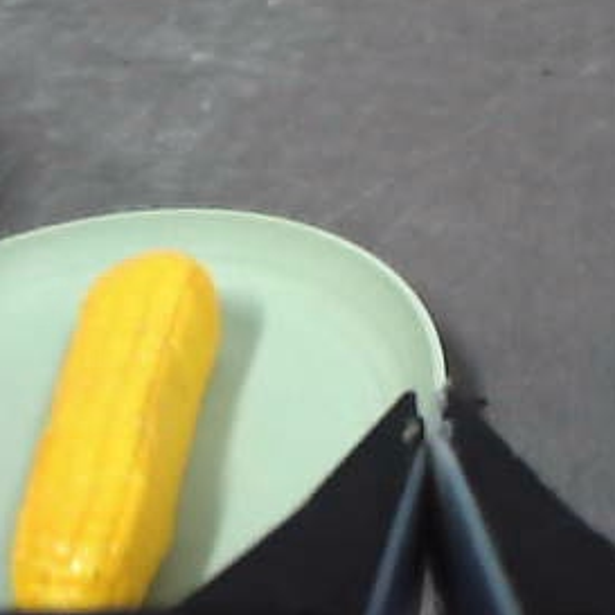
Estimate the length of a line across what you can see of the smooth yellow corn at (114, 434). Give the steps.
Physical size ~ 3.7 cm
Edges: (50, 419), (188, 451)
Apparent size = sqrt((188 - 50)**2 + (451 - 419)**2) = 142 px
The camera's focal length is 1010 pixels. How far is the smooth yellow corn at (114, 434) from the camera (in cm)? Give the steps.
Depth = focal length * physical size / apparent size = 1010 * 3.7 / 142 = 26.3 cm
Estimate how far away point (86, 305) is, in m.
0.31
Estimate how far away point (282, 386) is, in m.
0.32
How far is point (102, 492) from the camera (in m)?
0.24
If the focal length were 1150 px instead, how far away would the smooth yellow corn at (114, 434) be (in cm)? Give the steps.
Depth = focal length * physical size / apparent size = 1150 * 3.7 / 142 = 30.0 cm
